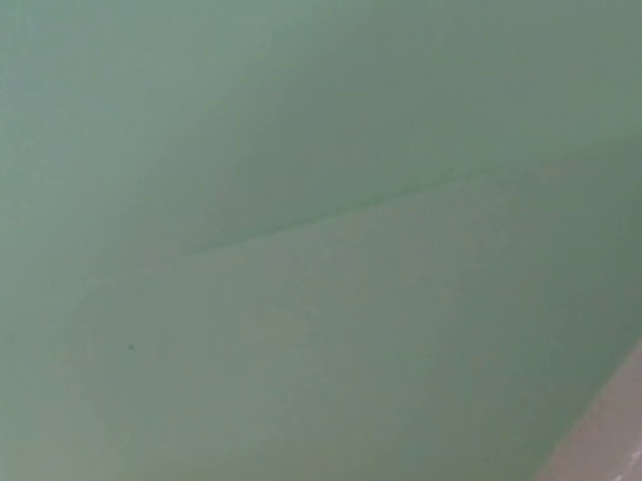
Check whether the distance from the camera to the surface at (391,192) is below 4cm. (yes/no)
no
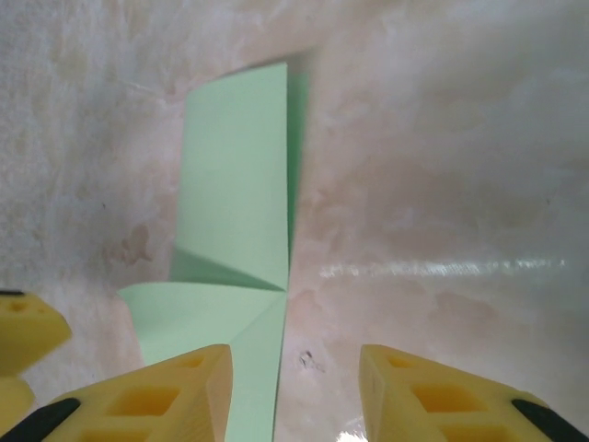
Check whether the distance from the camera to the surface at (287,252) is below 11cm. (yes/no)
no
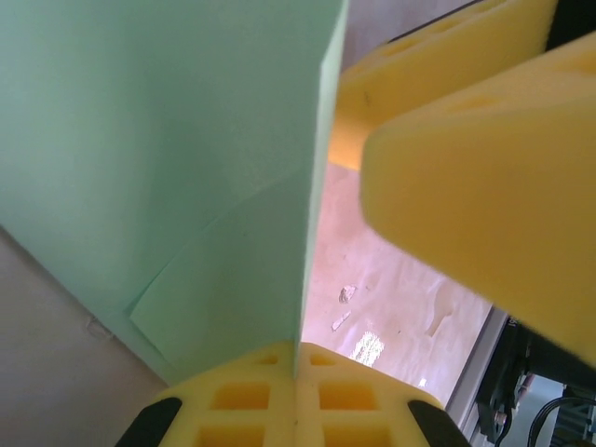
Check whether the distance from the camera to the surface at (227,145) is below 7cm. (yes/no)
no
